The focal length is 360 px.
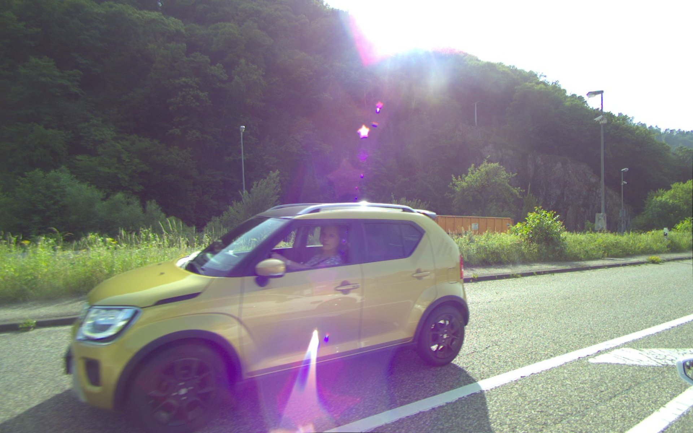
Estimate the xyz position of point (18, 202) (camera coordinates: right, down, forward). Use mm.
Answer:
(-24603, -1209, 26462)

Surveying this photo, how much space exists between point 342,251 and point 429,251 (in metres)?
0.97

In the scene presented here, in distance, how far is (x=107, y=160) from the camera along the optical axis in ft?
195

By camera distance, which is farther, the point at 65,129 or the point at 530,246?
the point at 65,129

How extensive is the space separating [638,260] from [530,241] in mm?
3279

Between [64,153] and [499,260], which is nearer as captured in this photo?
[499,260]

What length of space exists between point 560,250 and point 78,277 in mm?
13828

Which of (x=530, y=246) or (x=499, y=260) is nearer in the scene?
(x=499, y=260)

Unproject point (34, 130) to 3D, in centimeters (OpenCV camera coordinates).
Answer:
(-5220, -1407, 5894)

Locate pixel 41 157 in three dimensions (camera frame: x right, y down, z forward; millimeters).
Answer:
(-50677, -9805, 58584)

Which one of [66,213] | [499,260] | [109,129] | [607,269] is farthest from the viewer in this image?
[109,129]

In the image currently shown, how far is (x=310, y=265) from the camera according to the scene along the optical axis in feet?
9.74

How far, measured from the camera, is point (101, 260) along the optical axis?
6399 mm

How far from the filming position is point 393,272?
10.7 ft

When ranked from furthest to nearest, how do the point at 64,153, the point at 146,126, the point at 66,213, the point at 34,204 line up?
the point at 146,126 → the point at 64,153 → the point at 66,213 → the point at 34,204

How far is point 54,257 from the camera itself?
6028 mm

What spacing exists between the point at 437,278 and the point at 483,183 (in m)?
35.4

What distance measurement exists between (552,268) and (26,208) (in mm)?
34735

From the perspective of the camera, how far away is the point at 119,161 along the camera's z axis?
58.7 meters

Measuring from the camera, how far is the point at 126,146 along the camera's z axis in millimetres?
63977

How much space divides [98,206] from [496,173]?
36.2 meters

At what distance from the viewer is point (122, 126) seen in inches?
2940

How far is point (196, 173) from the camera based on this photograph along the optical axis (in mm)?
71087
